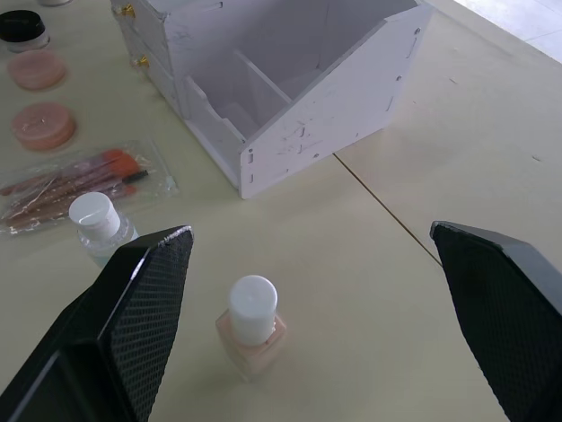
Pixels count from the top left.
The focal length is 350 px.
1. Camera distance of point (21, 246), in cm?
29.0
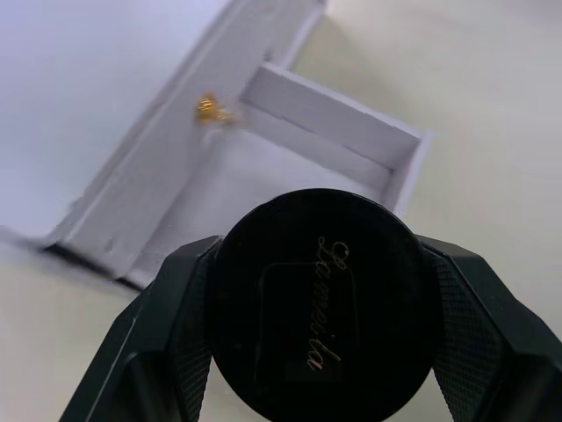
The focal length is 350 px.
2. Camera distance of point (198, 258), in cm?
7.4
